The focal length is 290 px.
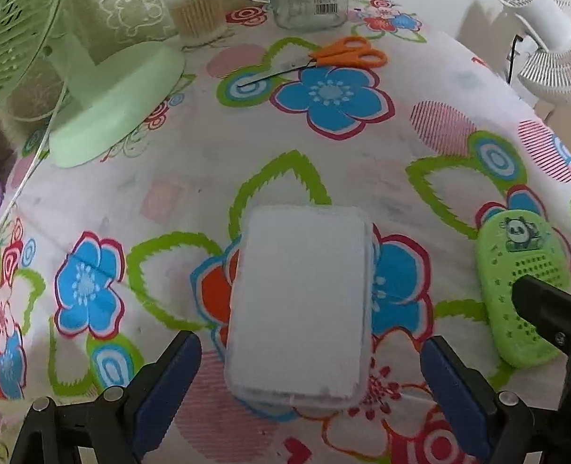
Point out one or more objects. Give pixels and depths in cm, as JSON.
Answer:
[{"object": "white rectangular lidded plastic box", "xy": [300, 307], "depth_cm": 11.0}, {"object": "flower-patterned tablecloth", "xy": [193, 188], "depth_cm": 17.7}]

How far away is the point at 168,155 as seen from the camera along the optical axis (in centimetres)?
19.3

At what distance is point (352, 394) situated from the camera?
9.5cm

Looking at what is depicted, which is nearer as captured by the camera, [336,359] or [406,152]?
[336,359]

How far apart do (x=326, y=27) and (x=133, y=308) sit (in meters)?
0.29

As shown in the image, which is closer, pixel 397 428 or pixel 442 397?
pixel 442 397

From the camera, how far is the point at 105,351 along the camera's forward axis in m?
0.14

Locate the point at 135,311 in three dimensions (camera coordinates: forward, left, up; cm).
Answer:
(14.9, 8.9, -4.5)

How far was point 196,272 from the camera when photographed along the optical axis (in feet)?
0.50

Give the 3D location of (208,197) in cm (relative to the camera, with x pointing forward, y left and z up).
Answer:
(17.2, 4.7, 2.1)

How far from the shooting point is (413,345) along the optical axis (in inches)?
4.82

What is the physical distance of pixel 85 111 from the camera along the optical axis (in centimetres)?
21.3

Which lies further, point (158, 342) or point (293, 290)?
point (158, 342)

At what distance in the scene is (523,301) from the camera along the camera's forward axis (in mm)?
87

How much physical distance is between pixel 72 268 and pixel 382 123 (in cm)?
24.2

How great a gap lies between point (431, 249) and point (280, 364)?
0.321 ft

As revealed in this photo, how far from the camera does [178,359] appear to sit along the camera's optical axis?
0.09 metres

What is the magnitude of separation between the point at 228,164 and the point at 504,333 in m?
0.19
